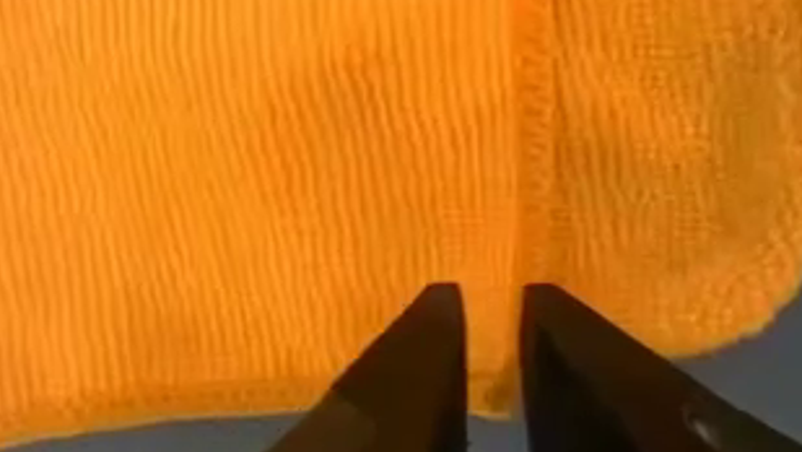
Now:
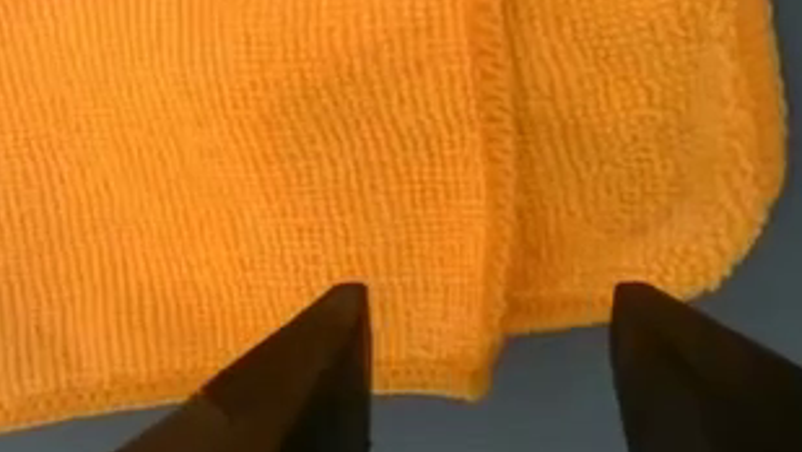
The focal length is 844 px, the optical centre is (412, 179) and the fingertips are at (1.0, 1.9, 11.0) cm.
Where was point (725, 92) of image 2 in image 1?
[782, 126]
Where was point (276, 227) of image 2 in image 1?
[273, 227]
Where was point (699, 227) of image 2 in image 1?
[744, 267]
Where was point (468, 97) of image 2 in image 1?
[505, 86]
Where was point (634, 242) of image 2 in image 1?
[671, 279]
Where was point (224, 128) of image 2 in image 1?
[220, 113]
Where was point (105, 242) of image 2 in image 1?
[73, 241]
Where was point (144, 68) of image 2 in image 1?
[127, 42]
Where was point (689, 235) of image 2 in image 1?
[732, 274]
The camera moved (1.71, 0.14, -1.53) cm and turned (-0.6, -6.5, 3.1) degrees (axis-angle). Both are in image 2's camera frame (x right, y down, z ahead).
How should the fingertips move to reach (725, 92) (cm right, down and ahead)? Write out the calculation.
In image 1: (782, 126)
Lens distortion: small
With the camera's turn undone = (782, 126) rotated by (0.6, 6.5, -3.1) degrees = (899, 90)
Shift in x = 899 − 725 = 174 px
Pixels from centre = 899 − 412 = 487 px
Depth = (focal length × move right − pixels from centre × move ahead) / shift = (844 × 1.71 − 487 × (-1.53)) / 174 = (1443.24 − (-745.11)) / 174 = 2188.35 / 174 = 12.6 cm
Right of the camera = (x − centre x) × depth / focal length = (725 − 412) × 12.6 / 844 = 4.7 cm
Down from the camera = (y − centre y) × depth / focal length = (92 − 179) × 12.6 / 844 = -1.3 cm
From the fingertips = (right, down, depth) − fingertips = (4.7, -1.3, 12.6) − (1.0, 1.9, 11.0) = (3.7, -3.2, 1.6) cm
Would the fingertips close on that exact spot? no
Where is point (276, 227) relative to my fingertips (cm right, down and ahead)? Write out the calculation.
In image 1: (273, 227)
Lens distortion: small
With the camera's turn undone = (273, 227) rotated by (0.6, 6.5, -3.1) degrees = (372, 222)
Shift in x = 372 − 276 = 96 px
Pixels from centre = 372 − 412 = -40 px
Depth = (focal length × move right − pixels from centre × move ahead) / shift = (844 × 1.71 − (-40) × (-1.53)) / 96 = (1443.24 − 61.2) / 96 = 1382.04 / 96 = 14.4 cm
Right of the camera = (x − centre x) × depth / focal length = (276 − 412) × 14.4 / 844 = -2.3 cm
Down from the camera = (y − centre y) × depth / focal length = (227 − 179) × 14.4 / 844 = 0.8 cm
From the fingertips = (right, down, depth) − fingertips = (-2.3, 0.8, 14.4) − (1.0, 1.9, 11.0) = (-3.3, -1.1, 3.4) cm
Would the fingertips close on that exact spot? no
